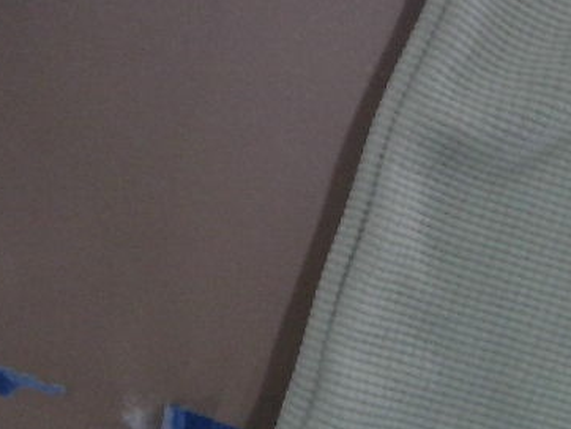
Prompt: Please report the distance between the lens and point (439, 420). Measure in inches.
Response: roughly 6.4 in

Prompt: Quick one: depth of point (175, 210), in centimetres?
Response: roughly 15.2 cm

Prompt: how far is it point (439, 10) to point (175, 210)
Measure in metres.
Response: roughly 0.070 m

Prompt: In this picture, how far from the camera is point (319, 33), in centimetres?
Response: roughly 15.3 cm

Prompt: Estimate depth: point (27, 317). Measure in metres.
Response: roughly 0.149 m

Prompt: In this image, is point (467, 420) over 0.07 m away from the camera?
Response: yes

